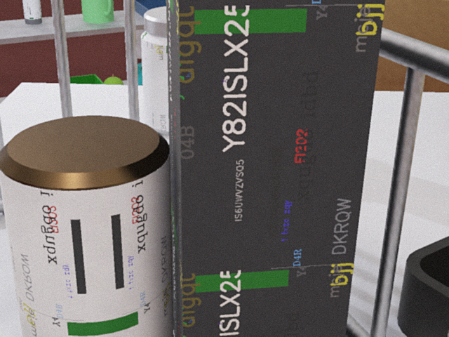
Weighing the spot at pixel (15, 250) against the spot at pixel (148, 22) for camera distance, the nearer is the spot at pixel (15, 250).
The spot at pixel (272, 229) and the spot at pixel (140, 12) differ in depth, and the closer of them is the spot at pixel (272, 229).
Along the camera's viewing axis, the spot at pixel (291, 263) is 10.0 inches out.
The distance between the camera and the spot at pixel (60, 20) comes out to 16.2 inches.
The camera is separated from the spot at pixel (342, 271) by 10.2 inches.
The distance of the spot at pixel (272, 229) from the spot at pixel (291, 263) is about 0.7 inches.
